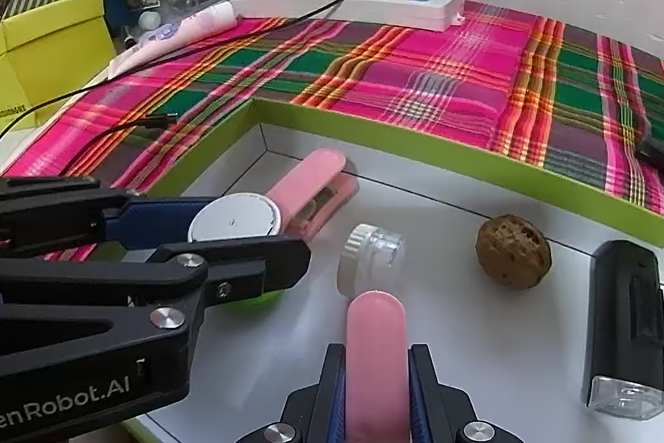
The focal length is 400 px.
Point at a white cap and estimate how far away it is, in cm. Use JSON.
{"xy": [373, 254], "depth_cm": 12.9}
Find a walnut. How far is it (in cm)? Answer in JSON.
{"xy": [512, 252], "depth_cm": 13.1}
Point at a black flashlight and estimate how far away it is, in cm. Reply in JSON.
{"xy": [630, 328], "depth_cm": 11.2}
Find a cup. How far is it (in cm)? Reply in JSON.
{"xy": [235, 218], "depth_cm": 13.2}
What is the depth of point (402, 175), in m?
0.174
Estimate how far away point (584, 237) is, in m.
0.147
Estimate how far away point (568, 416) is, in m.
0.116
